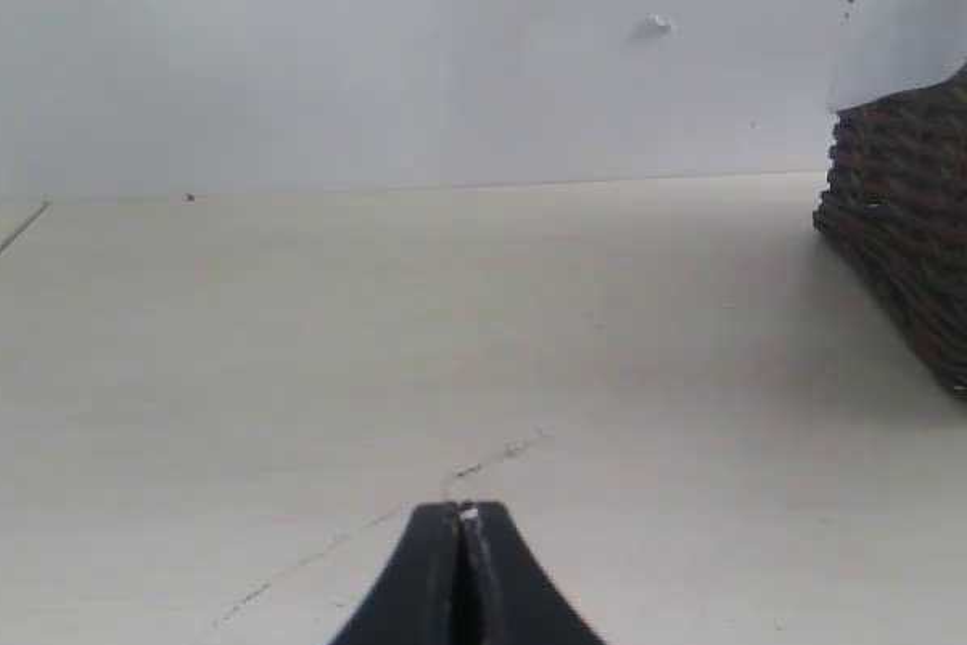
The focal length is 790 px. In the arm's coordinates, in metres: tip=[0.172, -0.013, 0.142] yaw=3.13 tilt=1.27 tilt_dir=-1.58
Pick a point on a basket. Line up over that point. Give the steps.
Basket: pixel (893, 201)
Spot straight below the gripper: below the picture
Error right in the picture ~ 0.243 m
Error up in the picture ~ 0.324 m
Picture right, in the arm's axes = (cos(yaw), sin(yaw)) = (cos(3.13), sin(3.13)) = (-1.000, 0.012)
Picture up, in the arm's axes = (-sin(yaw), cos(yaw)) = (-0.012, -1.000)
Move = error right * picture right + error up * picture up = 0.243 * (-1.000, 0.012) + 0.324 * (-0.012, -1.000) = (-0.247, -0.321) m
New position = tip + move = (0.172, -0.013) + (-0.247, -0.321) = (-0.075, -0.334) m
Length of the move = sqrt((-0.247)**2 + (-0.321)**2) = 0.405 m
Lined up before moving (within 0.02 m)? 0.405 >= 0.02, so no
